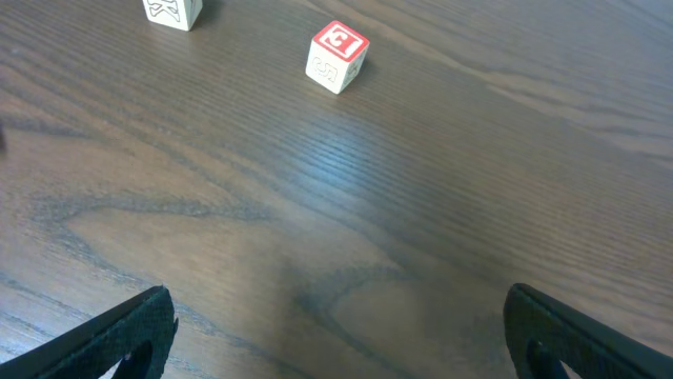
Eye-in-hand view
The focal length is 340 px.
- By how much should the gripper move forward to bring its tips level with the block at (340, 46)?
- roughly 6.6 in
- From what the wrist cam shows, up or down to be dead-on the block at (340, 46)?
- up
